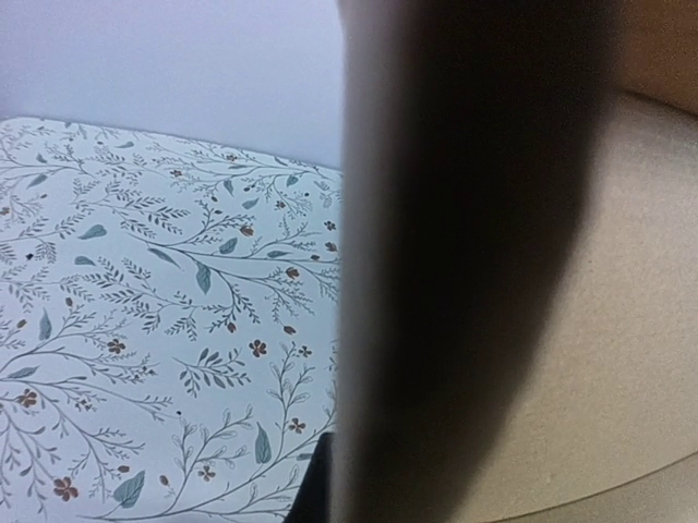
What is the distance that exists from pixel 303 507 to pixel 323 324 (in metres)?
0.316

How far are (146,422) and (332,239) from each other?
0.308 meters

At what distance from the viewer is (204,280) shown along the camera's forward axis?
0.349 meters

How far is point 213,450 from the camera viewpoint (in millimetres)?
247

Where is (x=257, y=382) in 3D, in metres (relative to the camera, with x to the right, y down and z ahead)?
(-0.076, 0.109, 0.303)

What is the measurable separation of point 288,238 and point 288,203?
0.067 m

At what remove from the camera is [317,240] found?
46.0 centimetres

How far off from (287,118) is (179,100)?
15.8 cm

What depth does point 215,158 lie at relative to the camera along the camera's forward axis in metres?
0.487

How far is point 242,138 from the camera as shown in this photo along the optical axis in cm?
52.0

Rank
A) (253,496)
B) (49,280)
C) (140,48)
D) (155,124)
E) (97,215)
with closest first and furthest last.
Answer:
(253,496), (49,280), (97,215), (140,48), (155,124)

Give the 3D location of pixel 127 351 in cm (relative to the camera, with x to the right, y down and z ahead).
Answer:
(-18.2, 7.9, 26.7)

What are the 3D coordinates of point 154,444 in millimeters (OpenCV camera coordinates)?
(-143, 141, 230)

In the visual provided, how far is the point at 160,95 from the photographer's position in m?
0.434

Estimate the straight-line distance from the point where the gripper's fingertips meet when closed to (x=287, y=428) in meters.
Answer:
0.218

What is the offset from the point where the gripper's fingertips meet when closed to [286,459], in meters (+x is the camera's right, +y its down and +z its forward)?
(-0.048, 0.110, 0.174)

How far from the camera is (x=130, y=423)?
0.230m

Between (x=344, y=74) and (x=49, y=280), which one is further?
(x=344, y=74)

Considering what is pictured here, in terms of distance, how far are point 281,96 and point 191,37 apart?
5.99 inches

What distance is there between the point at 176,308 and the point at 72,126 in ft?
1.110

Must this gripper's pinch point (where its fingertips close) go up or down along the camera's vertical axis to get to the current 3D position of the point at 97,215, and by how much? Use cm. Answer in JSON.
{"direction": "up", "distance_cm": 9.7}

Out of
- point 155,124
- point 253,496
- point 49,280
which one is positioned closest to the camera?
point 253,496

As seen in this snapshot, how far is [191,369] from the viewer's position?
28.4cm

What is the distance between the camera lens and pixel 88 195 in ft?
1.148

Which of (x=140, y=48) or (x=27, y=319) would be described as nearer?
(x=27, y=319)

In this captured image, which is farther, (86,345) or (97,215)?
(97,215)
